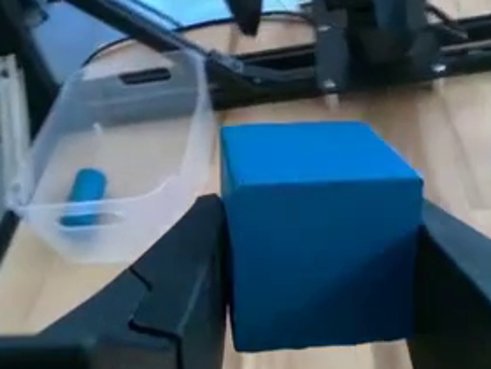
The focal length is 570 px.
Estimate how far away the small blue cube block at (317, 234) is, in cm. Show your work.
Actual size ≈ 2.9 cm
Opposite edges: (230, 238), (418, 231)
Size in the image = √((418 − 230)² + (238 − 231)²) = 188 px
Depth = focal length × actual size ÷ size in the image = 570 × 2.9 ÷ 188 = 8.8 cm
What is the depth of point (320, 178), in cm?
8.6
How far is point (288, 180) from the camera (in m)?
0.086
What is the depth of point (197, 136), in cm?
51.0
